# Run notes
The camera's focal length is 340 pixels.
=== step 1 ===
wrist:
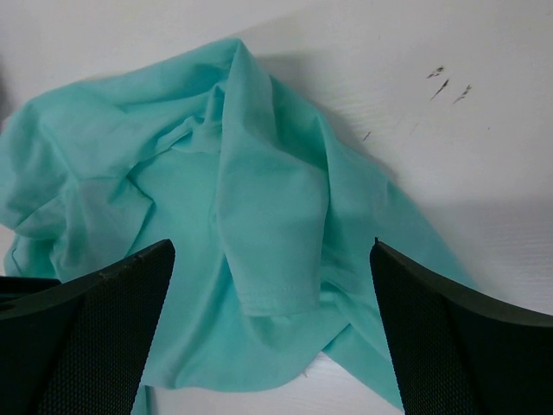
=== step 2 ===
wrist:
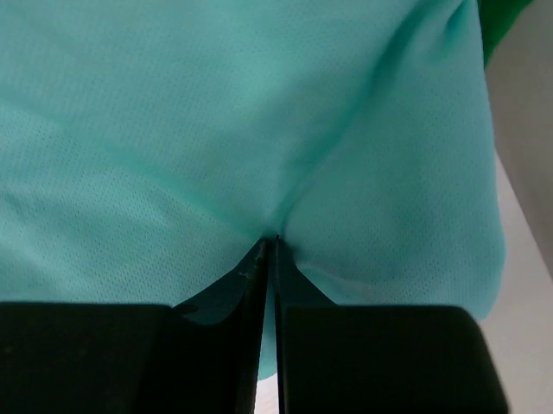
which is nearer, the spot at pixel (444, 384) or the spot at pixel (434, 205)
The spot at pixel (444, 384).
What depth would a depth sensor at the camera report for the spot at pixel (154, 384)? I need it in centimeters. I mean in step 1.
33.8 cm.
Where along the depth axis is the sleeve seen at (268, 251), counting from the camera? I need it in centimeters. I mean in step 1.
20.5 cm.
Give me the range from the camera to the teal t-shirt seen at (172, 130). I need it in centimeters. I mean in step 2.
14.1 cm.
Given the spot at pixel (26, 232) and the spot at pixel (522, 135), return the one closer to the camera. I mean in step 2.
The spot at pixel (26, 232).
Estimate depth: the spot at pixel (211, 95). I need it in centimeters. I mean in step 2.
13.9 cm.
